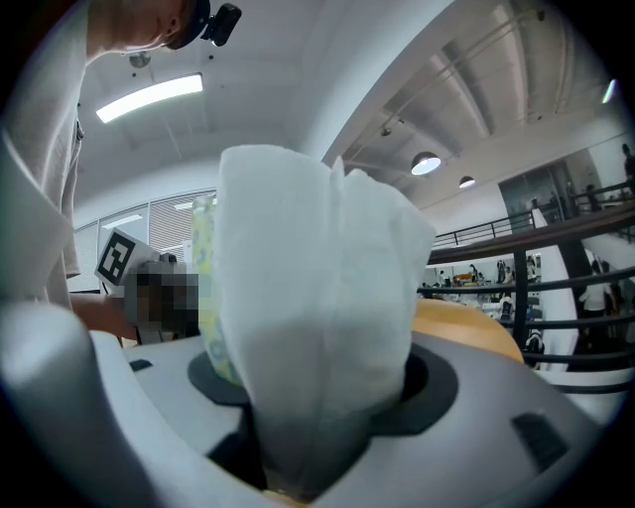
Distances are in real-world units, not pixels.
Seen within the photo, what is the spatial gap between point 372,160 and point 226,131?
334.0 cm

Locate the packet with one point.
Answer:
[318,318]

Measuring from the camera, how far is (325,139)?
1.24 metres

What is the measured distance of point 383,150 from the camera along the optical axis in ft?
10.08

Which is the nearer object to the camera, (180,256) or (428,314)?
(428,314)

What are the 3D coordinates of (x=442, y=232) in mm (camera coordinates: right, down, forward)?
(4198, -637, 4177)

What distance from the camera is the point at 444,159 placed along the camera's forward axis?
10.812ft

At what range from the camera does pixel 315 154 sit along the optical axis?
4.865 ft

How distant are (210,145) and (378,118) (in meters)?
2.62

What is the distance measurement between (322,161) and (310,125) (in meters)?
0.60

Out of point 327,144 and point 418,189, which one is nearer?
point 327,144

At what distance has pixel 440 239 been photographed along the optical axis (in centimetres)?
434.6

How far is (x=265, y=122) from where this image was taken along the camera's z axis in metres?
1.92

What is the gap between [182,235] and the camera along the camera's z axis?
4.972 ft

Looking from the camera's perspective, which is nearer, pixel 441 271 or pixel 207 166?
pixel 207 166

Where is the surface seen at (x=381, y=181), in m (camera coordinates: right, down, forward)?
(2.147, -2.377, 4.540)

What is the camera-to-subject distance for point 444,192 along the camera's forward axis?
3.75 metres

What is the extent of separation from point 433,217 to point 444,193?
896 millimetres
